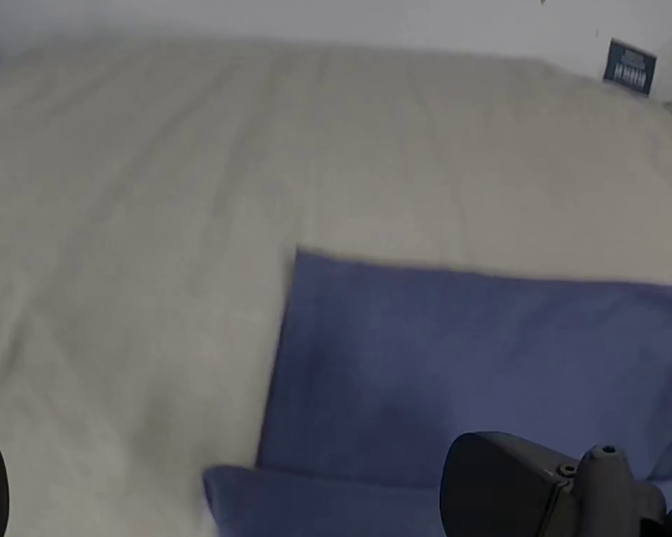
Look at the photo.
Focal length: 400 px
**For this image, is point x=283, y=222 less than 18 cm away from the camera? Return a boolean.**
False

**For this image, is point x=506, y=104 less than 30 cm away from the camera? Return a boolean.**
False

**For this image, is point x=474, y=82 less than 100 cm away from the camera? Return a boolean.**
True

**For this image, is point x=235, y=236 less than 37 cm away from the camera? Return a boolean.**
True

**For this image, is point x=541, y=388 less than 50 cm away from the camera? Return a boolean.**
True

